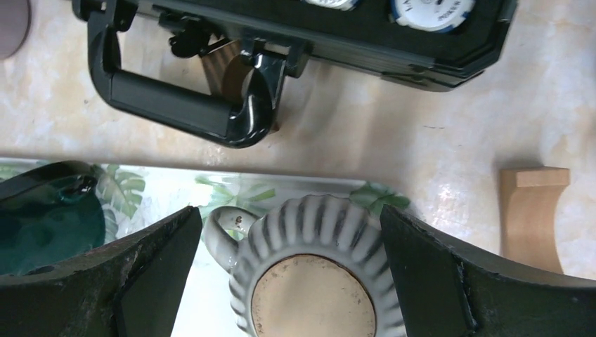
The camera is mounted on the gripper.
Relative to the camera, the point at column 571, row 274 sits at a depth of 184 millimetres.
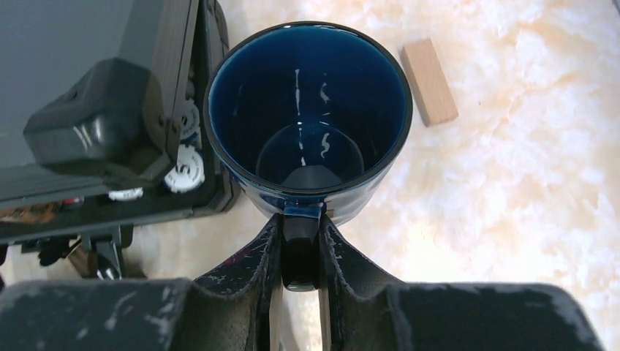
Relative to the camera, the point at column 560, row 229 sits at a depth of 257 millimetres.
